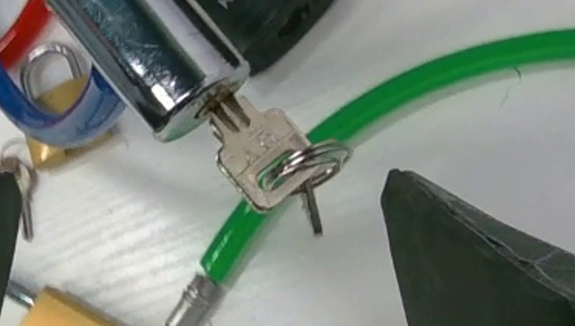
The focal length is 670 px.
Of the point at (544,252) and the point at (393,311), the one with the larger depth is the point at (393,311).
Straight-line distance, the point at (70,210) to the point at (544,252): 22.2cm.
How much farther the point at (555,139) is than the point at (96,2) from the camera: 13.3cm.
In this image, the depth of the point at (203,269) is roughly 26.6cm.
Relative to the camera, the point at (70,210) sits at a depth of 28.2cm.
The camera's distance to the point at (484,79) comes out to 26.9cm.
